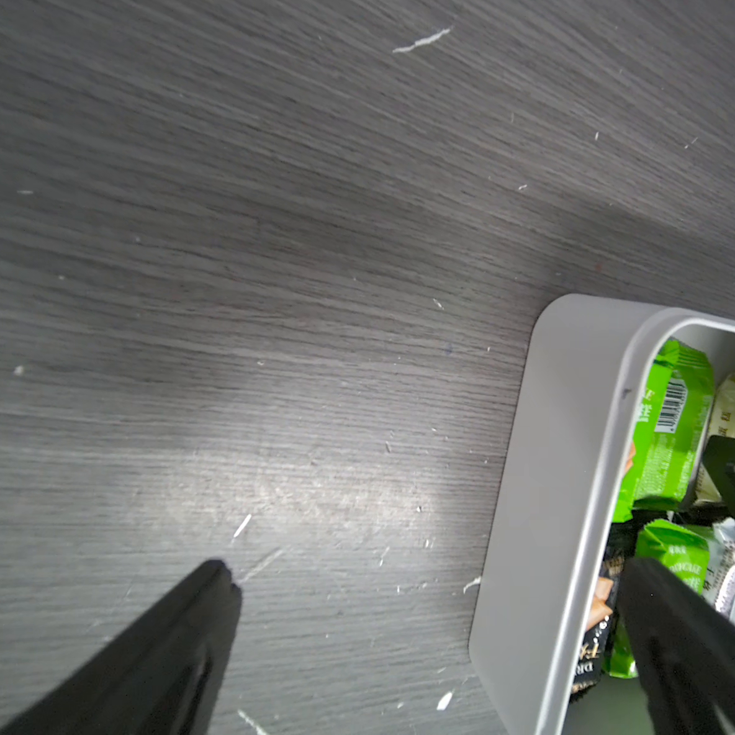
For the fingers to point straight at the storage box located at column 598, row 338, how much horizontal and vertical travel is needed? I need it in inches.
right: 2.6 / up: 0.9

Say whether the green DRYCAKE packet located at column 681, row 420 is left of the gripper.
nope

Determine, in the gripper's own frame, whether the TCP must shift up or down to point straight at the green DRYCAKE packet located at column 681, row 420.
down

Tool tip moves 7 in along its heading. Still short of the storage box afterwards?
nope

